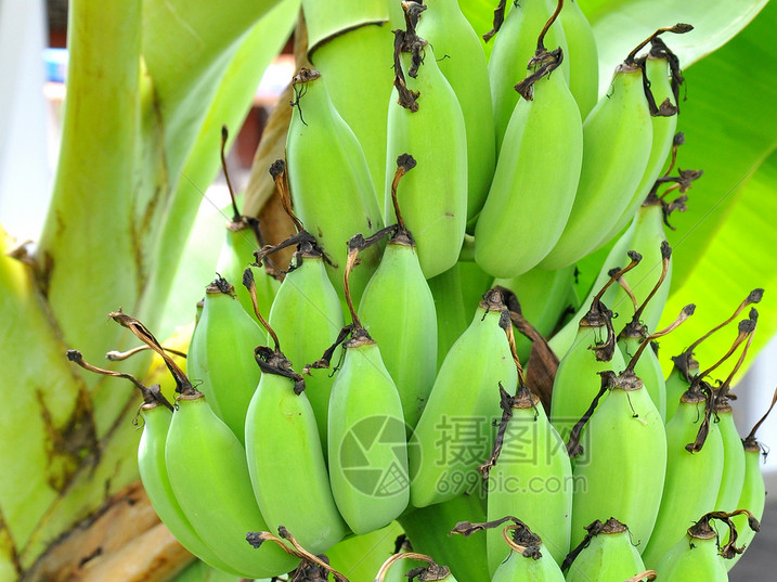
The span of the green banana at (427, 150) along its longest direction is 13 cm.
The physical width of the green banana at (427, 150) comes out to 4 cm.
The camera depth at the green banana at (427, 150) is 68 cm.
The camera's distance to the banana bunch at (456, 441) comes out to 70 cm.
